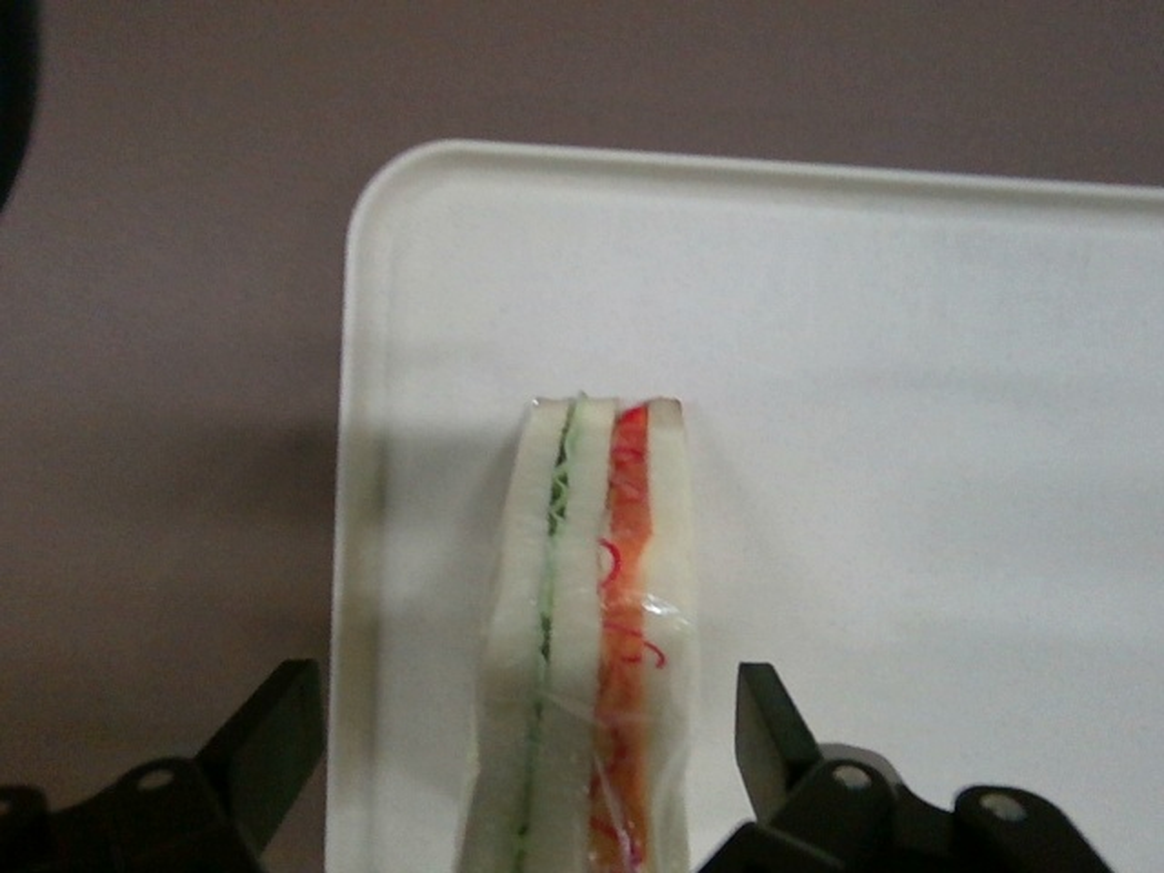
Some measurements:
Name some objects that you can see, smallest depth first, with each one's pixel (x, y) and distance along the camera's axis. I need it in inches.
1. wrapped sandwich: [586, 681]; 5.7 in
2. white tray: [926, 411]; 9.0 in

